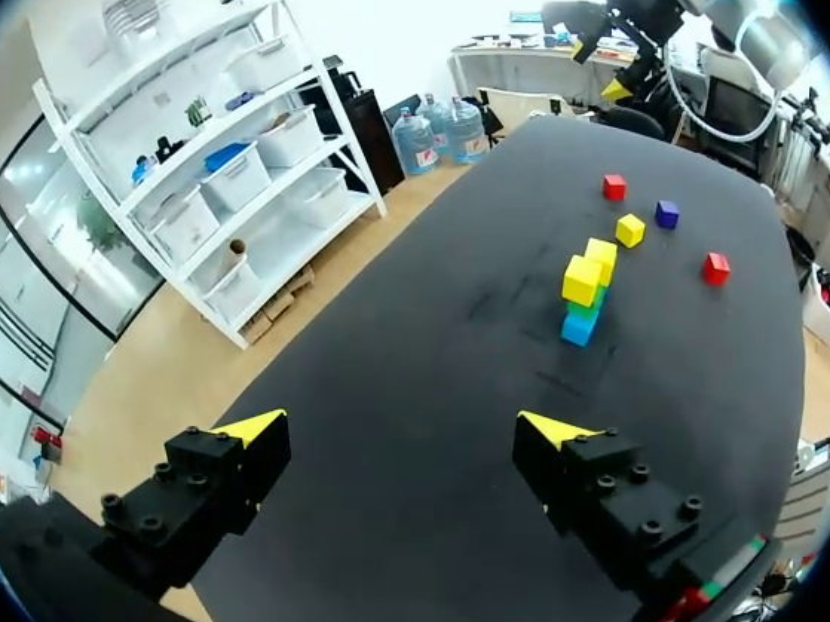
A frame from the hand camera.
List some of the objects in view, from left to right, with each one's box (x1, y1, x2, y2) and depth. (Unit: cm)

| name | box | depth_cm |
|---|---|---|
| white metal shelf | [119, 68, 316, 215] | 95.3 |
| white plastic bin | [150, 187, 220, 261] | 102.1 |
| white metal shelf | [177, 137, 347, 279] | 126.3 |
| white plastic bin | [202, 143, 270, 212] | 115.0 |
| white plastic bin | [205, 254, 261, 321] | 134.1 |
| white plastic bin | [227, 36, 303, 92] | 94.6 |
| white metal shelf | [229, 191, 374, 330] | 160.1 |
| white plastic bin | [257, 105, 324, 168] | 123.0 |
| white plastic bin | [285, 168, 350, 229] | 146.7 |
| large water bottle | [392, 108, 438, 175] | 172.3 |
| large water bottle | [417, 94, 450, 154] | 174.1 |
| large water bottle | [447, 96, 487, 163] | 166.0 |
| yellow cube | [561, 255, 601, 307] | 23.8 |
| blue cube | [561, 313, 598, 347] | 27.6 |
| yellow cube | [585, 238, 618, 287] | 24.4 |
| red cube | [603, 174, 627, 200] | 38.4 |
| yellow cube | [616, 214, 646, 248] | 32.2 |

